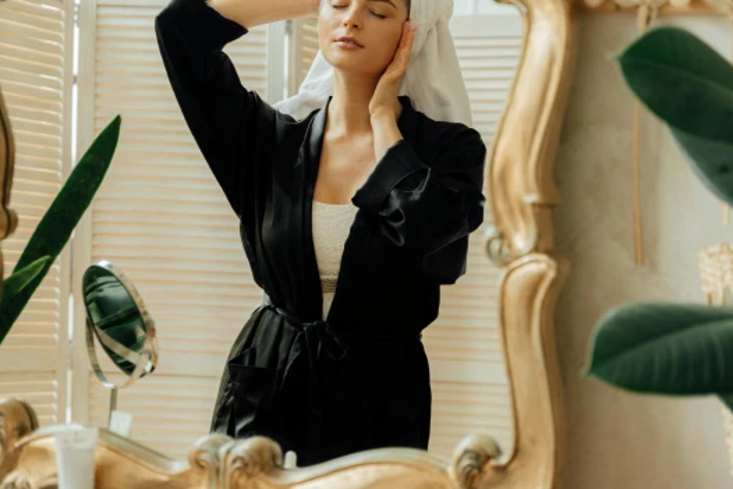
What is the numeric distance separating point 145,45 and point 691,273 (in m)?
0.68

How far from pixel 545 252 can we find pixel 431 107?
0.20 m

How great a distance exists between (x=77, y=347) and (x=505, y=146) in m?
0.59

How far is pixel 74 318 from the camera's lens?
1406 millimetres

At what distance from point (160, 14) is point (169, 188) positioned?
21cm

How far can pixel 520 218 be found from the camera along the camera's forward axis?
1.22 meters

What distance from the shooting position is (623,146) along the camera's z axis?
1251 mm

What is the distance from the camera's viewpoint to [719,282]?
118 cm

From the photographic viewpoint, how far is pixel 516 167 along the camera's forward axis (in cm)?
122

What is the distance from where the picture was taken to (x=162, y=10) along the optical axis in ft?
4.40

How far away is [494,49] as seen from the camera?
123cm

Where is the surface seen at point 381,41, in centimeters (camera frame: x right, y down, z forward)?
(2, -22, 124)

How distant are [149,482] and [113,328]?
7.5 inches

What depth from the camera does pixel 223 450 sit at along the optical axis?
1.30 metres

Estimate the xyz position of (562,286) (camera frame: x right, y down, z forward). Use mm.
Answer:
(210, 45, 1239)

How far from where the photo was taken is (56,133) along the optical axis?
4.59 feet

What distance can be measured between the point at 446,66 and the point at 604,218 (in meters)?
0.24

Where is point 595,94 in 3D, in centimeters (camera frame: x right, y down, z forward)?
(25, -16, 125)
